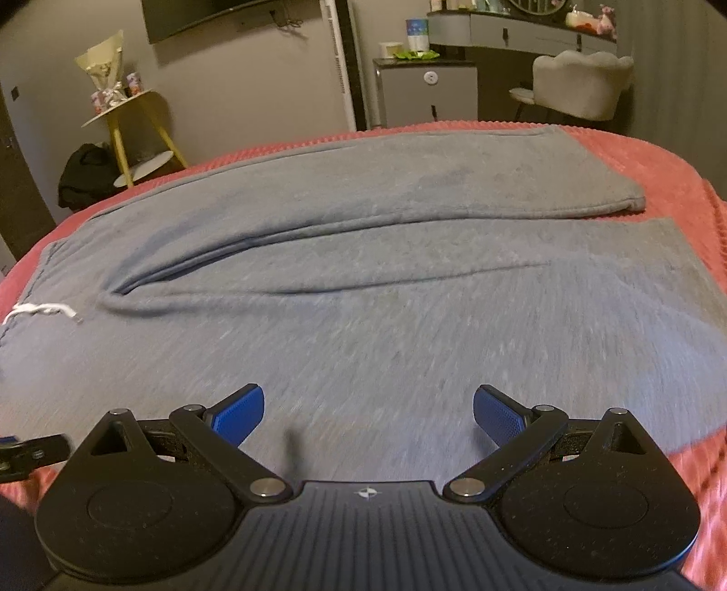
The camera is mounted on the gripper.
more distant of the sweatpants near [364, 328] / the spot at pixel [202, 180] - the spot at pixel [202, 180]
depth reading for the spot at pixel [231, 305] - 28cm
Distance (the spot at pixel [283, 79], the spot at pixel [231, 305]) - 172cm
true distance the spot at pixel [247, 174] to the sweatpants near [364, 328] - 35cm
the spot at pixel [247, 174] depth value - 46cm
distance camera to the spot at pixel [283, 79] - 143cm
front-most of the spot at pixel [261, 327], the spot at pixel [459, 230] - the spot at pixel [261, 327]
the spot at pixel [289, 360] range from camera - 24cm
